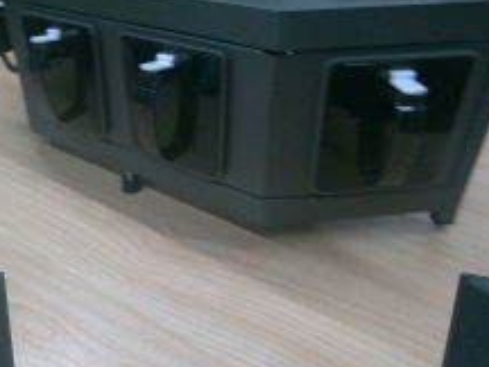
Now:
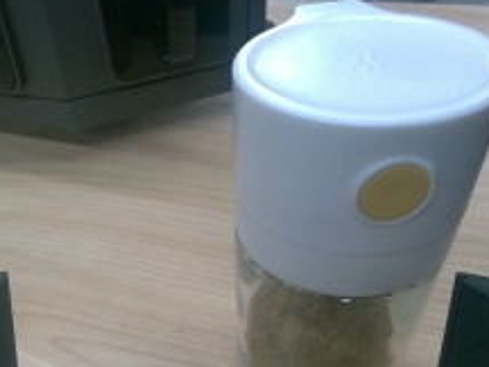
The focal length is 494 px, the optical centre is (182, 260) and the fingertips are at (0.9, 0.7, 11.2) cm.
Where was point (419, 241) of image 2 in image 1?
out of view
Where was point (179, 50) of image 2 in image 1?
[391, 177]
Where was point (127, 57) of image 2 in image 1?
[329, 168]
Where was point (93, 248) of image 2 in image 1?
[266, 358]
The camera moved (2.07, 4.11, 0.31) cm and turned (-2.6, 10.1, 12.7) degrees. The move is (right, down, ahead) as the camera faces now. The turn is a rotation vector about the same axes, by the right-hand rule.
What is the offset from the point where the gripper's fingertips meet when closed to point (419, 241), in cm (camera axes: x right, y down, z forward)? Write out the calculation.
In image 1: out of view, so can't triangulate
Estimated depth ≈ 12.1 cm
Right of the camera = (x − centre x) × depth / focal length = (419 − 182) × 12.1 / 494 = 5.8 cm
Down from the camera = (y − centre y) × depth / focal length = (241 − 260) × 12.1 / 494 = -0.5 cm
From the fingertips = (right, down, depth) − fingertips = (5.8, -0.5, 12.1) − (0.9, 0.7, 11.2) = (4.9, -1.2, 0.9) cm
Is that point where the fingertips would close? maybe
